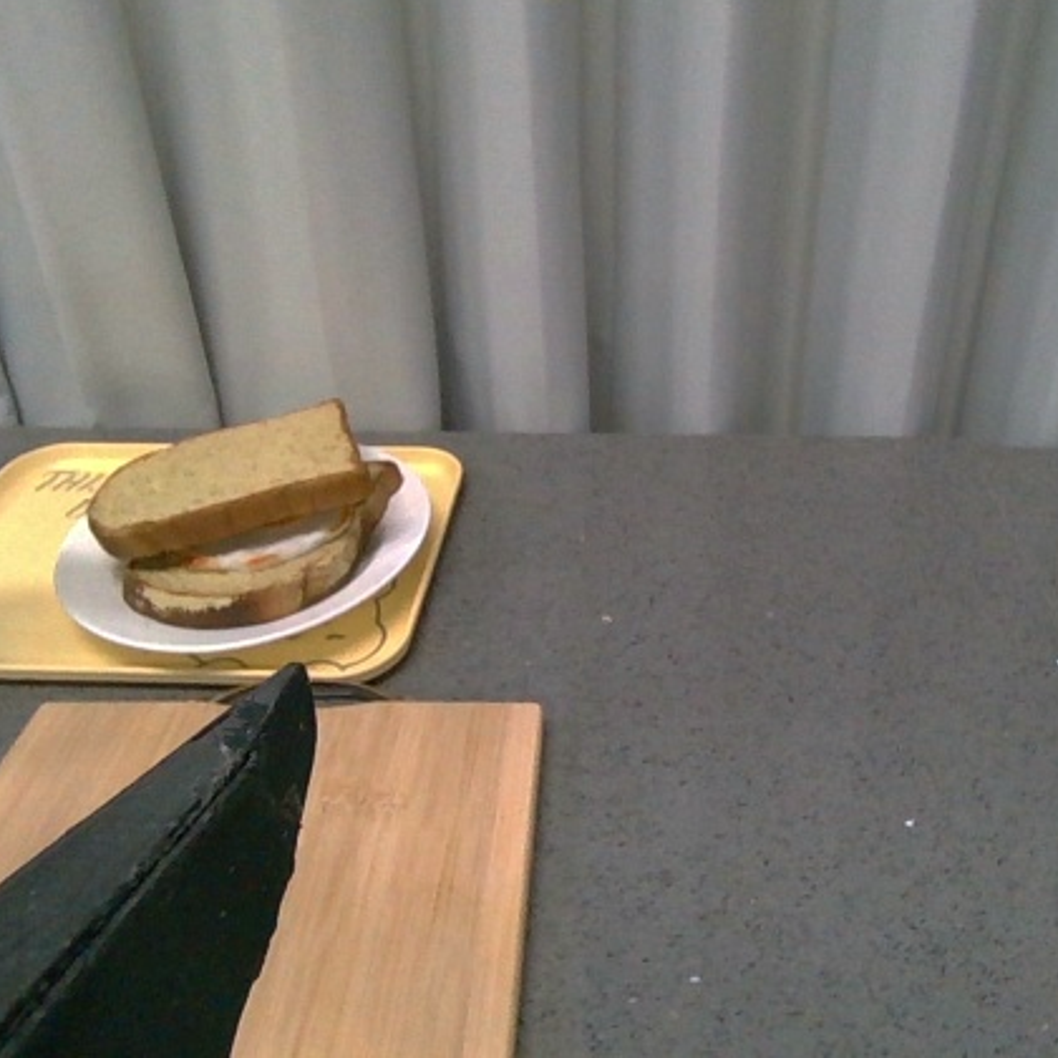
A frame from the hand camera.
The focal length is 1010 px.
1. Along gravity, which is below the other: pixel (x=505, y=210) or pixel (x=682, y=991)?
pixel (x=682, y=991)
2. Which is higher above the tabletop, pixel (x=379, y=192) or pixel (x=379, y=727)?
pixel (x=379, y=192)
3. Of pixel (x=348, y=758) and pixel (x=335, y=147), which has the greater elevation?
pixel (x=335, y=147)
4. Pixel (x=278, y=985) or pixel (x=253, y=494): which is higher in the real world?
pixel (x=253, y=494)
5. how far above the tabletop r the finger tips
28.0 centimetres
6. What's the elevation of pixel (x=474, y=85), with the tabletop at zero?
24.6 centimetres
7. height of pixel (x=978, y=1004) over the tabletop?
0.0 centimetres
